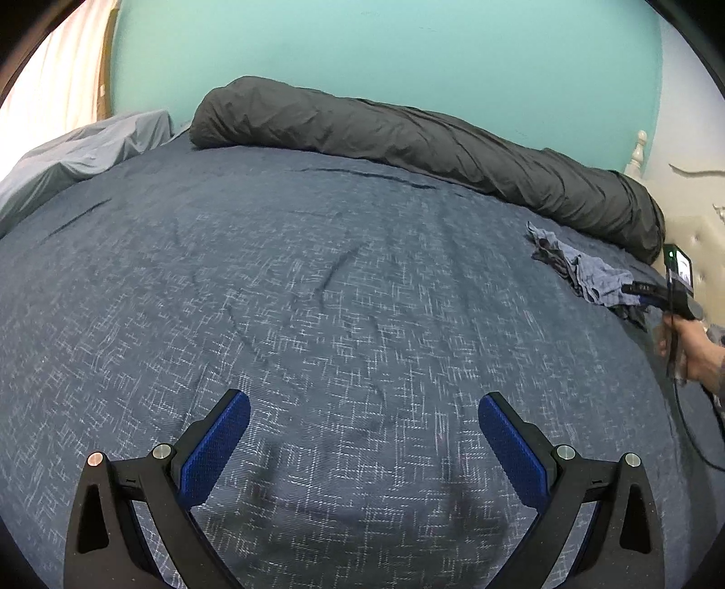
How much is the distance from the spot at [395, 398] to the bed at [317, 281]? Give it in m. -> 0.138 m
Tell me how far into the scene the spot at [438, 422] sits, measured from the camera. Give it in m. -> 0.179 m
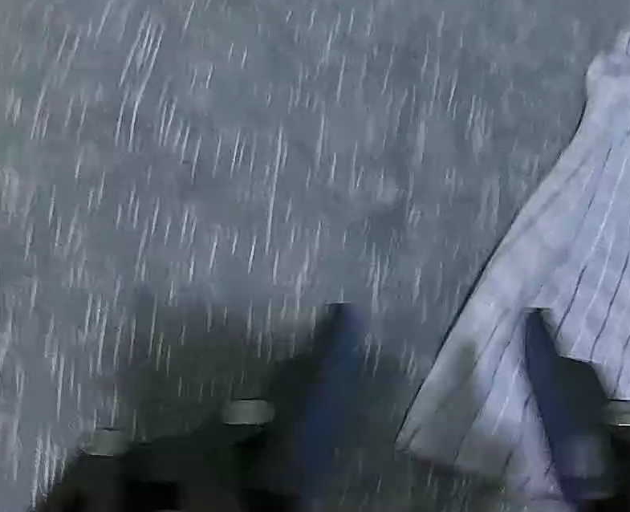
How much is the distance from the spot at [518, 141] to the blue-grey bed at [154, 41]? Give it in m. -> 0.154 m
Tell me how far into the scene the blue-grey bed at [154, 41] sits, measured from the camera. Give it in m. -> 0.166 m
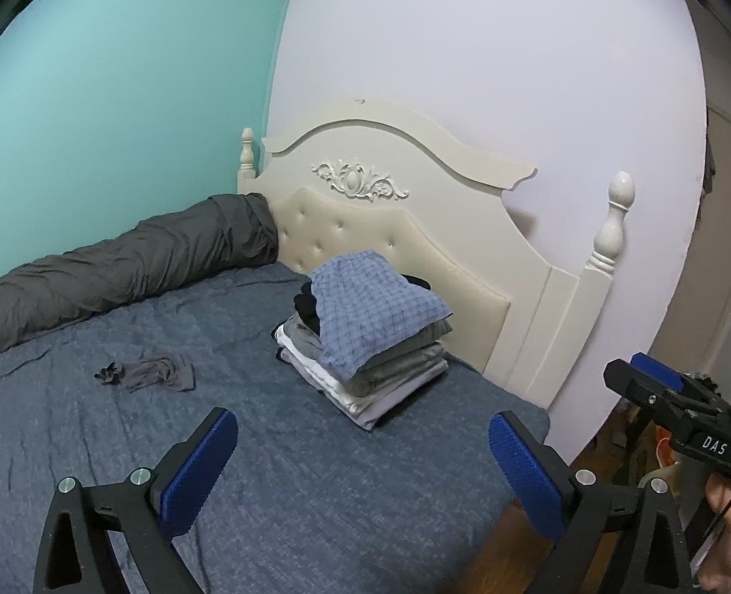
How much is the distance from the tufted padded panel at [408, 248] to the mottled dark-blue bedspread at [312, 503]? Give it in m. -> 0.632 m
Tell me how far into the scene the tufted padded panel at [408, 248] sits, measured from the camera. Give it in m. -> 0.793 m
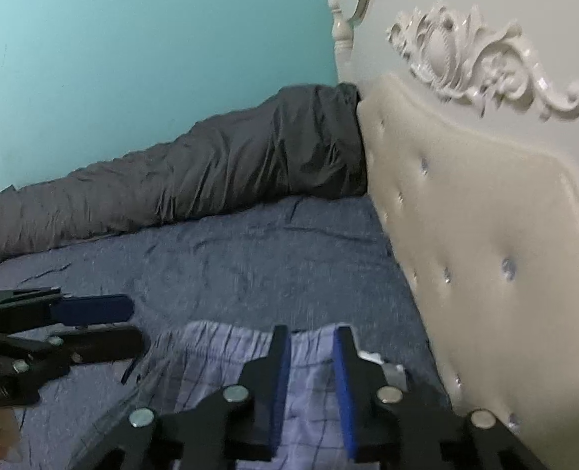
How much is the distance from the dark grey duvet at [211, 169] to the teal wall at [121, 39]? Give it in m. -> 0.667 m
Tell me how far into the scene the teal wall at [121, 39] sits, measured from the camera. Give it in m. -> 0.821 m
